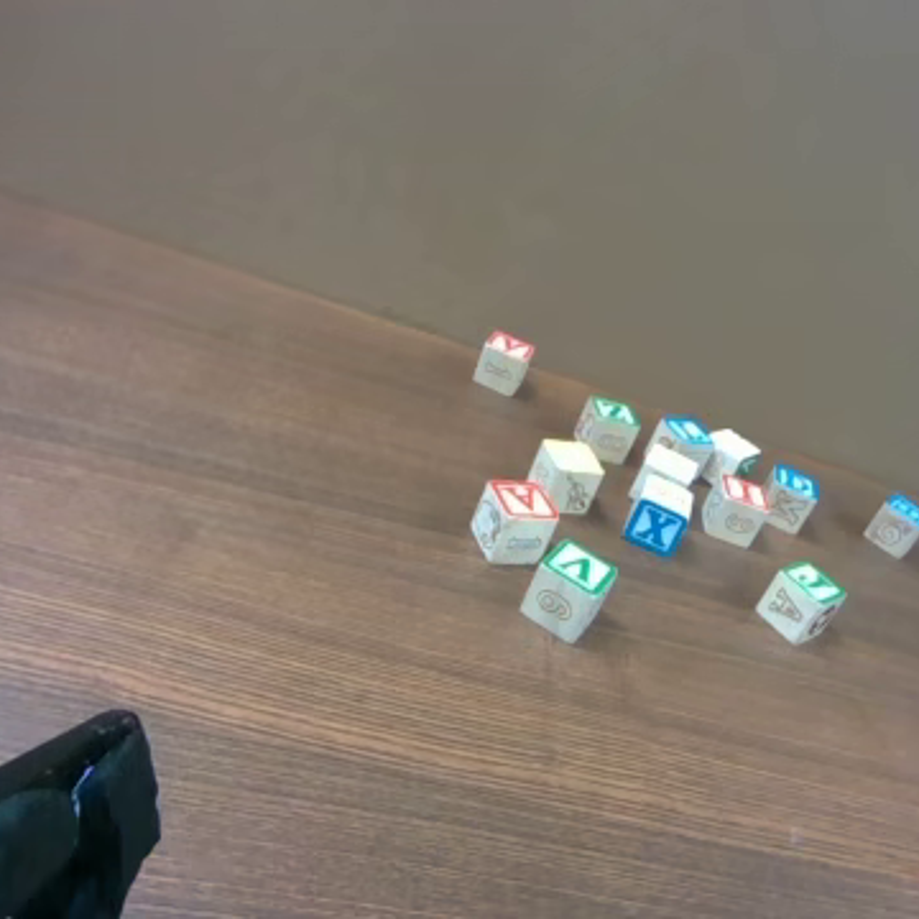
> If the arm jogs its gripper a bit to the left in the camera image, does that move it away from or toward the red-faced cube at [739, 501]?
away from
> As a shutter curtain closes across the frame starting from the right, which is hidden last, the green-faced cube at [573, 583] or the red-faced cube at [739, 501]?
the green-faced cube
